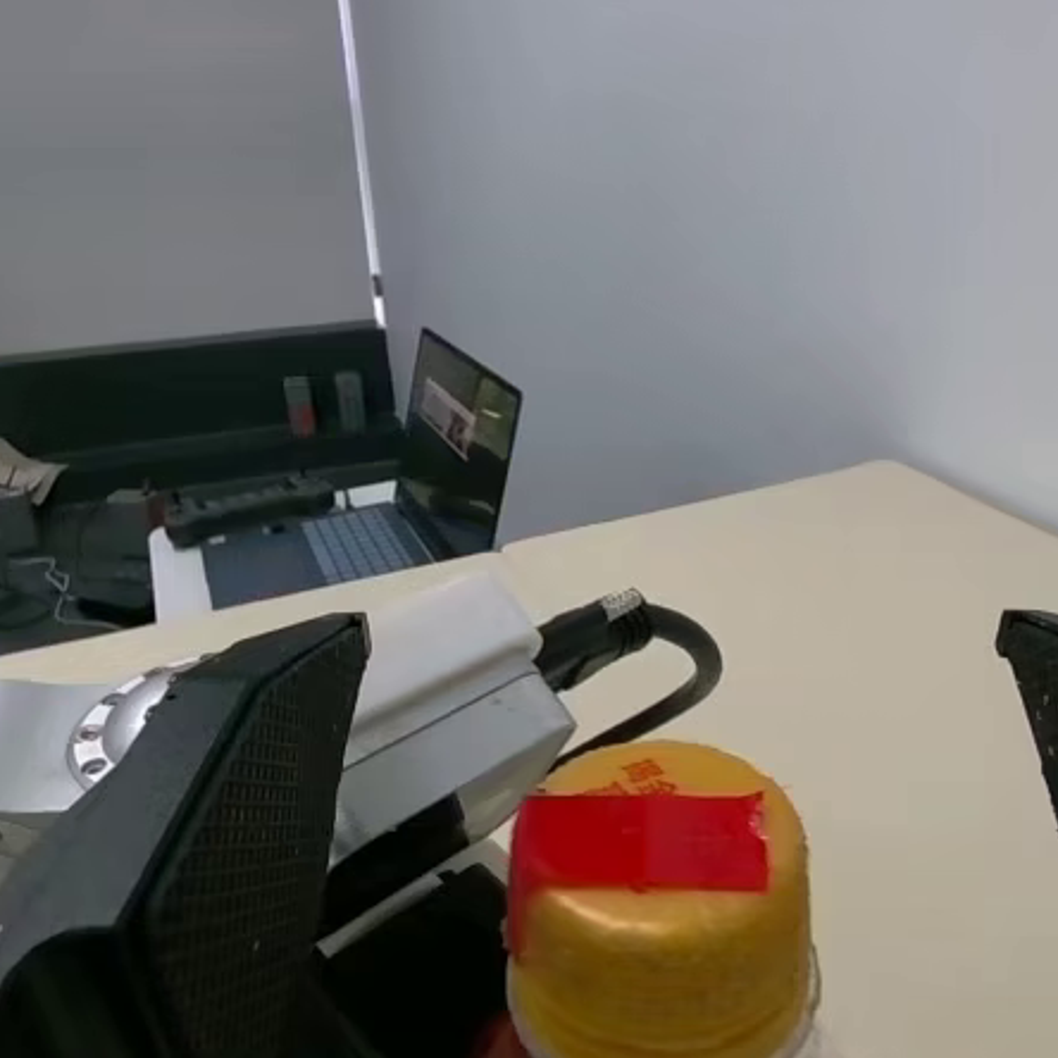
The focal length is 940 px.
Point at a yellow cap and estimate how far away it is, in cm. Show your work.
Pixel: (658, 992)
Edges: (527, 918), (808, 918)
Span in the image = 808 − 527 = 281 px
Actual span ≈ 2.5 cm
Depth = focal length × actual span ÷ span in the image = 940 × 2.5 ÷ 281 = 8.4 cm
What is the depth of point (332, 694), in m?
0.090
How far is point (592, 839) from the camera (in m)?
0.086
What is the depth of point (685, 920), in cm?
7.7
